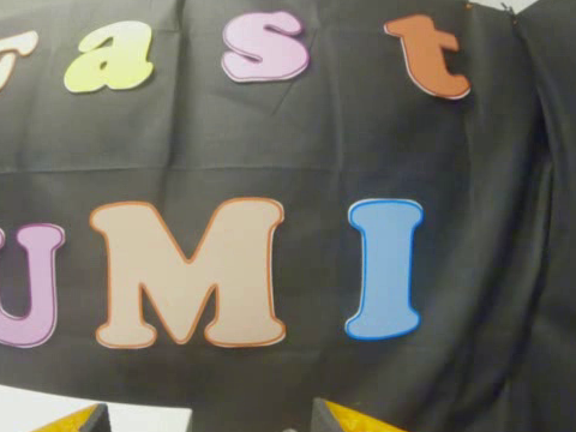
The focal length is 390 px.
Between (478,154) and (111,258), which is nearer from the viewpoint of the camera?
(111,258)

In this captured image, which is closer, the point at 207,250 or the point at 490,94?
the point at 207,250

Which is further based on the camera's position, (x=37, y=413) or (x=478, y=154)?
(x=478, y=154)

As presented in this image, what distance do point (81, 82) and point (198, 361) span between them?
2.505 feet

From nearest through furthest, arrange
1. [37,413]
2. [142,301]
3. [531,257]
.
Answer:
[37,413], [142,301], [531,257]

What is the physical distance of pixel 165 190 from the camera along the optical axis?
2.443 feet

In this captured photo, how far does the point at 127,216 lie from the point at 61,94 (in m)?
0.393

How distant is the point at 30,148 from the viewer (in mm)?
719

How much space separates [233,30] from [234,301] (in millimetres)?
710

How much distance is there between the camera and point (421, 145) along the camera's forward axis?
82.1 cm

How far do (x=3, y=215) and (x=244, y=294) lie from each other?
1.897 ft

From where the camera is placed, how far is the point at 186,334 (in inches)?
27.77

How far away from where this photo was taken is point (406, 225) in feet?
2.605

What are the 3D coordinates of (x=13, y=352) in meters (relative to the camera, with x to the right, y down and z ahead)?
(-0.597, 0.341, 0.641)

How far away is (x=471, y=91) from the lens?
860 millimetres

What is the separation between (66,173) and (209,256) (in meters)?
0.374

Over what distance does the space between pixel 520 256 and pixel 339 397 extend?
56.6cm

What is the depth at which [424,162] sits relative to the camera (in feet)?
2.676

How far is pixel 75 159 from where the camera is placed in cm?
72.8

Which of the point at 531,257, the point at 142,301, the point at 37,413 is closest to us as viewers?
the point at 37,413

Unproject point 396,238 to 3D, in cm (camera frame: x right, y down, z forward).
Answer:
(23.1, 4.9, 78.7)

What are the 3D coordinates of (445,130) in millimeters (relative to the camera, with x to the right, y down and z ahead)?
(380, -231, 836)

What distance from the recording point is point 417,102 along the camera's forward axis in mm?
835
